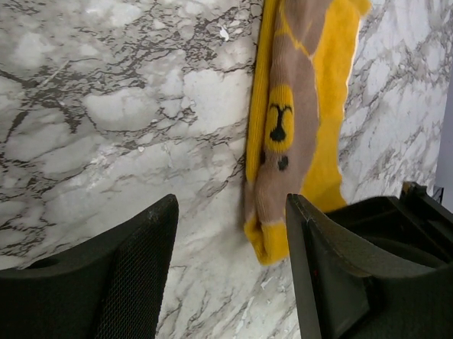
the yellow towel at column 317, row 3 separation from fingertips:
183mm
